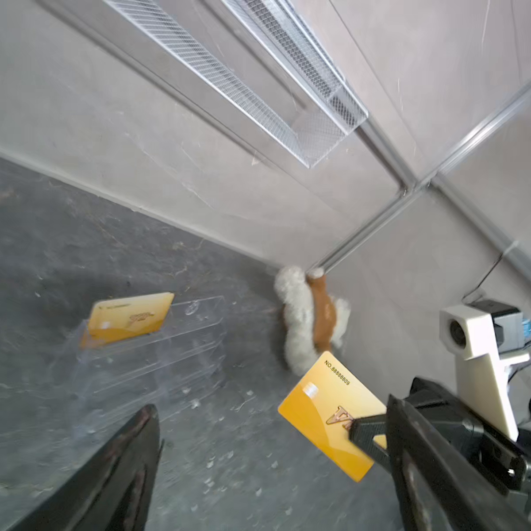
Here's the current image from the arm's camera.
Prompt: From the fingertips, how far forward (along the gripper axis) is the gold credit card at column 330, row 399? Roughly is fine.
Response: 9 cm.

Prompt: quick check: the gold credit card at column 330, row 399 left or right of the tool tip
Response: Right.

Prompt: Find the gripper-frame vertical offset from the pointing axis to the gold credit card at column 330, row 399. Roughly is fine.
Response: 10 cm down.

